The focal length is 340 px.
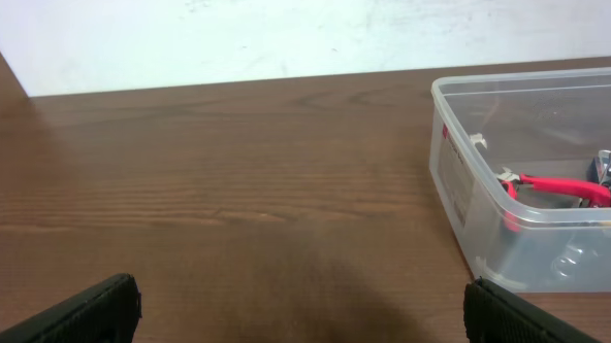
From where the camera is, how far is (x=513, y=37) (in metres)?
0.549

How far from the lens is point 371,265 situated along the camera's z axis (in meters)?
0.282

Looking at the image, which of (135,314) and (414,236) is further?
(414,236)

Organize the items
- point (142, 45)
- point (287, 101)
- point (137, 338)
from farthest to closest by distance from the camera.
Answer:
point (142, 45), point (287, 101), point (137, 338)

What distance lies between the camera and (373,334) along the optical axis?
23.6 cm

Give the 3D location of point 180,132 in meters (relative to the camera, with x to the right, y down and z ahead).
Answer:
(-0.181, -0.057, 0.484)

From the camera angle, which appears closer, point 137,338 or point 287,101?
point 137,338

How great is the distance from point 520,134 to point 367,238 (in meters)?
0.201

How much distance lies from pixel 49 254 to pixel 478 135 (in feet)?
1.463

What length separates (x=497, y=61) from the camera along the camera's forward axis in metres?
0.574

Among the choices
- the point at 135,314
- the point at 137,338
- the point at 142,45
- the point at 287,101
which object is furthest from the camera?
the point at 142,45

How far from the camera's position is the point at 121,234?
13.08 inches

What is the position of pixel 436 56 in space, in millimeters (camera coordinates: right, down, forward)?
(221, -196, 570)

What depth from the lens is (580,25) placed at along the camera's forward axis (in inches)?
21.08

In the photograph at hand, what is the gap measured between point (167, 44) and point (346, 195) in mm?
424

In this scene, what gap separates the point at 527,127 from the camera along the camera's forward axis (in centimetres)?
34.5

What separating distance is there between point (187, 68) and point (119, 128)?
0.533 feet

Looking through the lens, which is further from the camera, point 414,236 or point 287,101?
point 287,101

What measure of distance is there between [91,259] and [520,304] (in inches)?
13.67

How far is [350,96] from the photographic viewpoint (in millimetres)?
529

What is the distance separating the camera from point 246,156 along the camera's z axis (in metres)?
0.423

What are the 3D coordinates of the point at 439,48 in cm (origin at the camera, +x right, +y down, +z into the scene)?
(22.3, -20.5, 56.2)

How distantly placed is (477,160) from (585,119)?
0.209m
